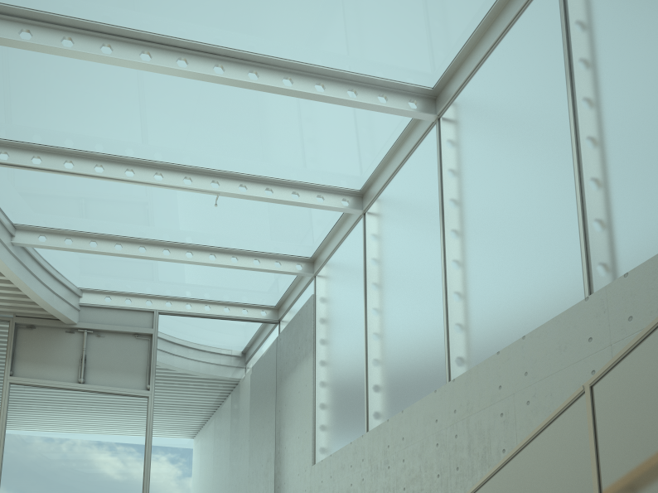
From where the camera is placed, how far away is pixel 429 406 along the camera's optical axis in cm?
607

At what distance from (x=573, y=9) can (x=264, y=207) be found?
13.8ft

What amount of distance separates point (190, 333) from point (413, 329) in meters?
5.00

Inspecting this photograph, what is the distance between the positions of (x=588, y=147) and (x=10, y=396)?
26.0 feet

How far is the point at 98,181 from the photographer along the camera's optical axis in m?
8.10

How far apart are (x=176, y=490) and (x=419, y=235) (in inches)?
206

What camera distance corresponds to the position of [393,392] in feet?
22.7

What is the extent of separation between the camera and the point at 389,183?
8.05 meters

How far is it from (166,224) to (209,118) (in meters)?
2.08

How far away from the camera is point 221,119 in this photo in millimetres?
7332

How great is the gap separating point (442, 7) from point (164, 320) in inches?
244

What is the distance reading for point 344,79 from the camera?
6.95 metres

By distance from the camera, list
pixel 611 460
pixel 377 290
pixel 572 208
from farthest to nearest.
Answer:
1. pixel 377 290
2. pixel 572 208
3. pixel 611 460

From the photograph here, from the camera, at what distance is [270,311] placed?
1143 cm

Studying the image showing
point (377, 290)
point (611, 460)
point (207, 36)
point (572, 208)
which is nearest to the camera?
point (611, 460)

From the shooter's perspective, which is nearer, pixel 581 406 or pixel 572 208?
pixel 581 406

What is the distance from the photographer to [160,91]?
22.7 feet

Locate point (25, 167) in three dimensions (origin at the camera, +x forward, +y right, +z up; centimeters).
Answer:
(738, -300, 75)

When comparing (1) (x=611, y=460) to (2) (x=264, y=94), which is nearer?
(1) (x=611, y=460)

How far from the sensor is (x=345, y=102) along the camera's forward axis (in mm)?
6891

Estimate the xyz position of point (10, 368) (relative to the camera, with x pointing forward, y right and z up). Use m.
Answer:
(9.58, -4.43, -1.61)

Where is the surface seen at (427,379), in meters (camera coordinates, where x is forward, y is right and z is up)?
(6.29, 0.89, -1.16)
